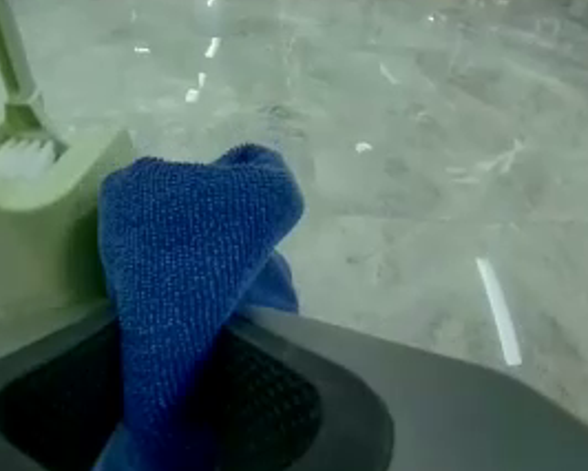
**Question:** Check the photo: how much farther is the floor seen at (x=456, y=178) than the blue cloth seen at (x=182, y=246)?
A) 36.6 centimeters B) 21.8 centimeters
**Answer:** B)

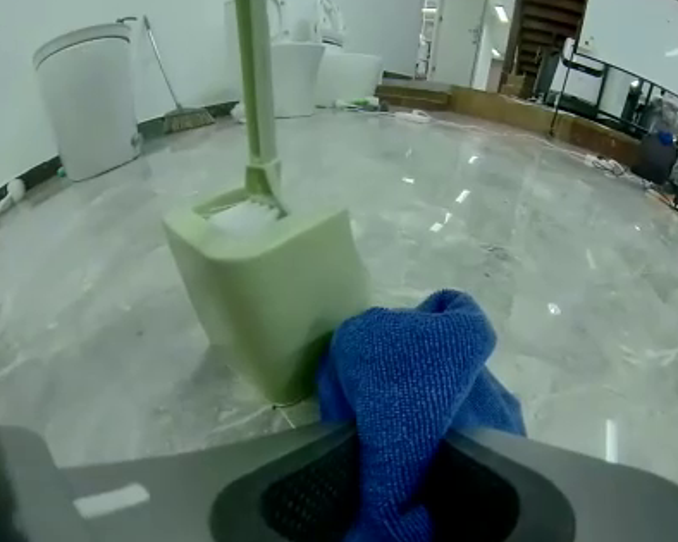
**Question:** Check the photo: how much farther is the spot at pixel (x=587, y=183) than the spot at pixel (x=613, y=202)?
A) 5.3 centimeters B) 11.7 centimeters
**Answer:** B)

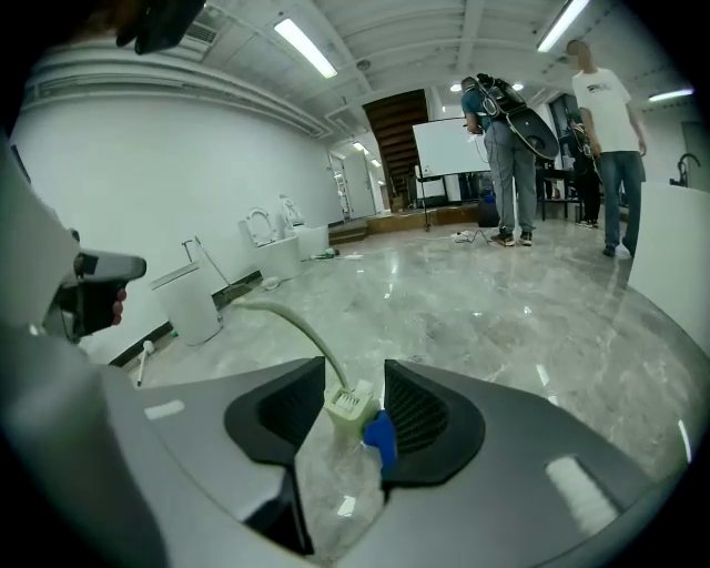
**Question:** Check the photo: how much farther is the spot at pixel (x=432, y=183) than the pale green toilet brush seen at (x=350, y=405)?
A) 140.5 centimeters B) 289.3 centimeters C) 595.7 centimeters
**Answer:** B)

